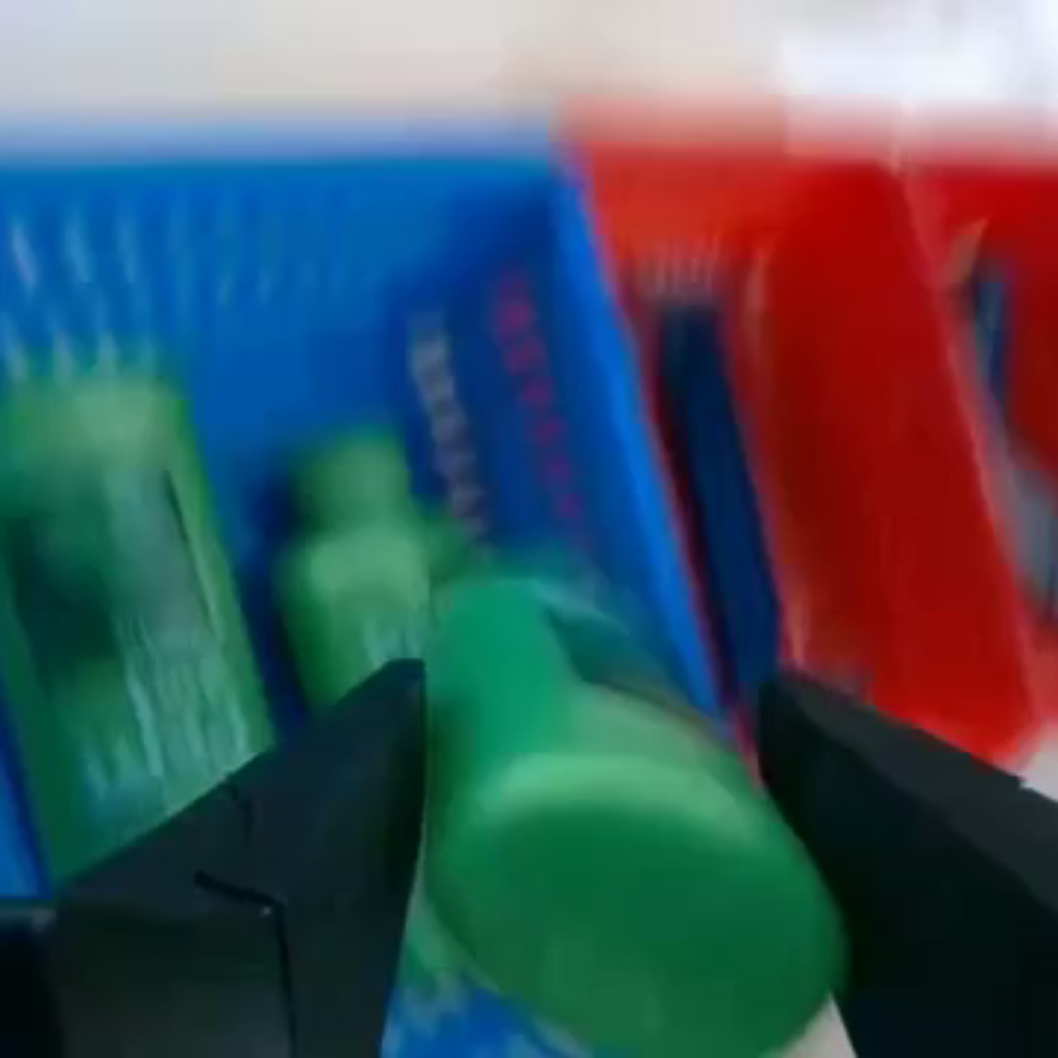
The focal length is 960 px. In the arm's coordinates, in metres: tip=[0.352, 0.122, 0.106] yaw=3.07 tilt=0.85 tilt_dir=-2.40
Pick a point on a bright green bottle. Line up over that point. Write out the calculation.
Bright green bottle: at (571, 780)
Spot straight below the gripper: (252, 728)
Offset right in the image ≈ -0.023 m, after correcting for the viewing angle (in raw pixels, the point is right of the landing spot)
Offset up in the image ≈ -0.009 m
Image right, in the arm's axes = (cos(yaw), sin(yaw)) = (cos(3.07), sin(3.07)) = (-0.997, 0.072)
Image up, in the arm's axes = (-sin(yaw), cos(yaw)) = (-0.072, -0.997)
Move = offset right · image right + offset up · image up = -0.023 · (-0.997, 0.072) + (-0.009) · (-0.072, -0.997) = (0.024, 0.007) m
Target = tip + move = (0.352, 0.122) + (0.024, 0.007) = (0.376, 0.129) m
Distance to move = √(0.024² + 0.007²) = 0.025 m
Already lined up (within 0.02 m)? 0.025 ≥ 0.02, so no
